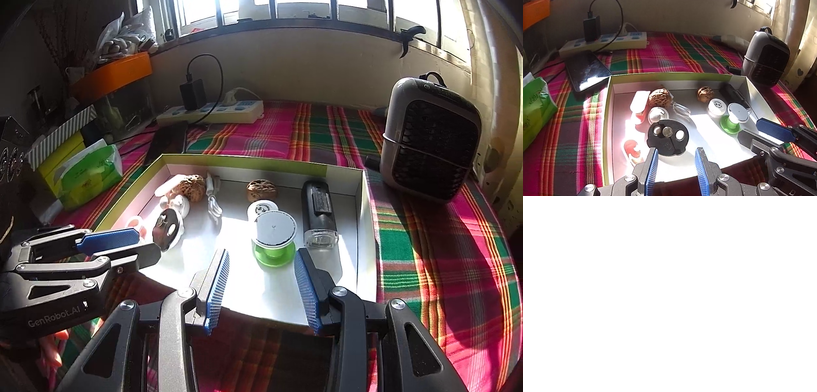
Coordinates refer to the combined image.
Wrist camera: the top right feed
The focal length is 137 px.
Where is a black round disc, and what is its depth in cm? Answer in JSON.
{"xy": [667, 141], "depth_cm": 14.7}
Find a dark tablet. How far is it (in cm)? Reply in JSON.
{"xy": [587, 69], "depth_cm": 21.8}
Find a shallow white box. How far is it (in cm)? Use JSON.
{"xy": [609, 99], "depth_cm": 16.1}
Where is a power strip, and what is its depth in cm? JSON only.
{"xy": [603, 43], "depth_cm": 27.4}
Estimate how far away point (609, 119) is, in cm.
15.0
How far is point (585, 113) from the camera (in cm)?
16.9
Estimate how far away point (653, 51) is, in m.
0.313
